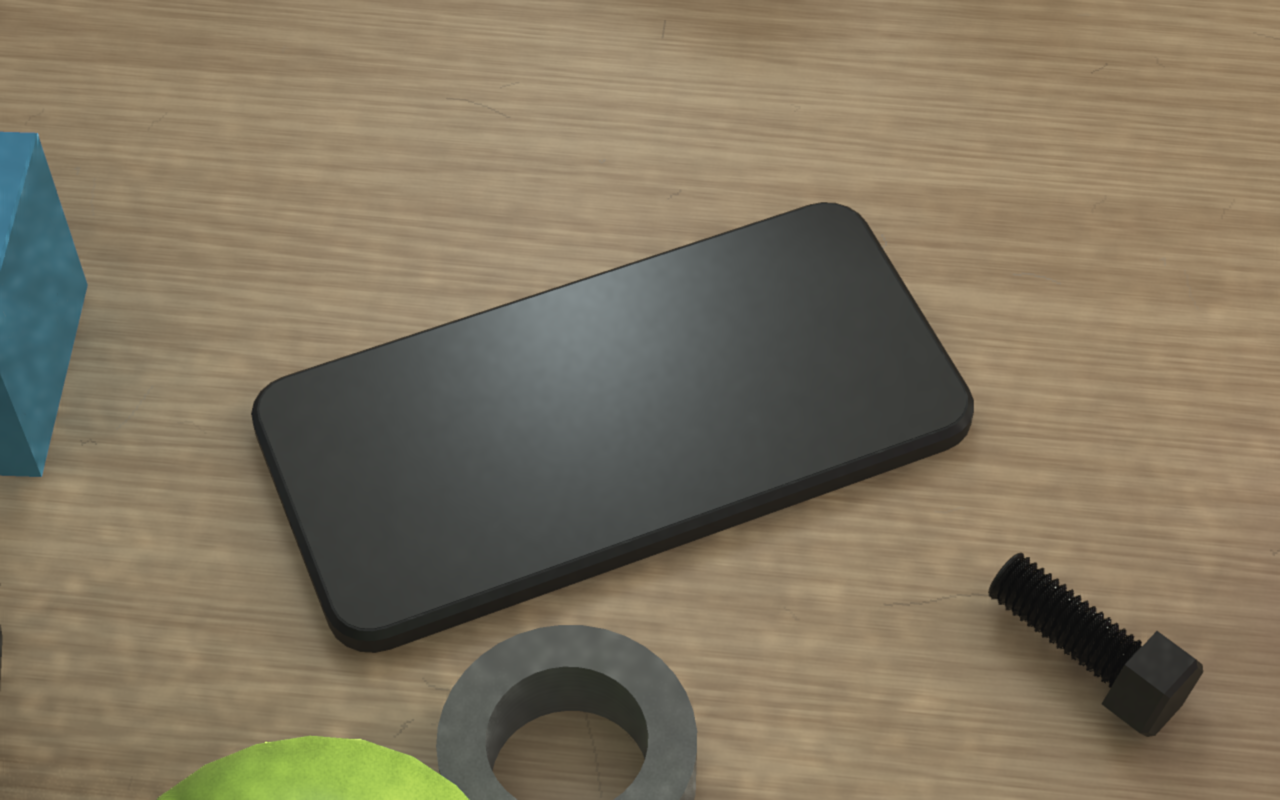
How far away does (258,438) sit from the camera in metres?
0.499

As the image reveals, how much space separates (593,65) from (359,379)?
11.6cm

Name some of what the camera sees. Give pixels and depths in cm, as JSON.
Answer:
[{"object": "bolt", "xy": [1101, 646], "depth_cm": 46.1}]

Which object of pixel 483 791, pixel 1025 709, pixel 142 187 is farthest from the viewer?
pixel 142 187

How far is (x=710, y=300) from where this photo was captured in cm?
51.9

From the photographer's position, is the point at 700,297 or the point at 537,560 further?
the point at 700,297

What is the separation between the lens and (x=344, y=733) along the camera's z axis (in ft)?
1.524

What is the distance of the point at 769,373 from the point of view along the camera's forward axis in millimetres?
507

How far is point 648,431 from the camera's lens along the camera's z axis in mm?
498

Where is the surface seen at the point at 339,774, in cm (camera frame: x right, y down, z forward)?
(-5.1, 6.4, 38.5)

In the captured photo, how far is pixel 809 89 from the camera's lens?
0.568m

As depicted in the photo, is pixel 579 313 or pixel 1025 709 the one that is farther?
pixel 579 313

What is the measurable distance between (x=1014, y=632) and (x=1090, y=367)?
0.241 ft

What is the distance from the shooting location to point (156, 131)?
56.1cm

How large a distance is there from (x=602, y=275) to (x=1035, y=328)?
0.332 ft

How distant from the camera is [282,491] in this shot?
1.609ft

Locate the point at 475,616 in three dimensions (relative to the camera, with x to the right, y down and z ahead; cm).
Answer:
(-3.5, 4.6, 47.7)

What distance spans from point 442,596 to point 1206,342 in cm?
18.7
